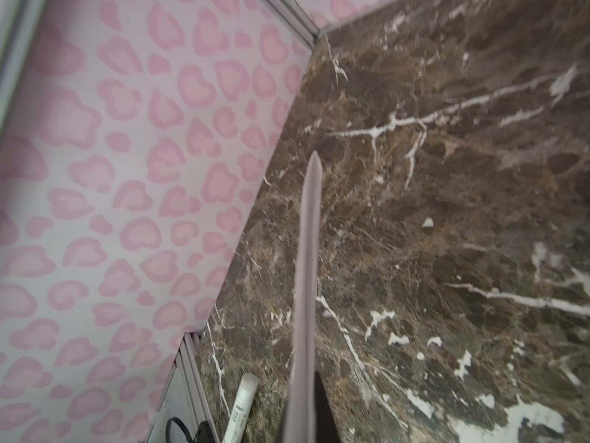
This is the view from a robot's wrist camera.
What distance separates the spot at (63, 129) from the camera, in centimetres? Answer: 42.3 centimetres
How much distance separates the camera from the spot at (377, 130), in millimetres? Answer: 326 millimetres
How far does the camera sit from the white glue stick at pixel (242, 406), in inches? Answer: 13.9 inches
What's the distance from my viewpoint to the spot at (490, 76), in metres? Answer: 0.233 metres
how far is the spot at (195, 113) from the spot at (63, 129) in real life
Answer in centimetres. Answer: 20.8 centimetres
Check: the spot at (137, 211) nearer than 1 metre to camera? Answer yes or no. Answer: Yes
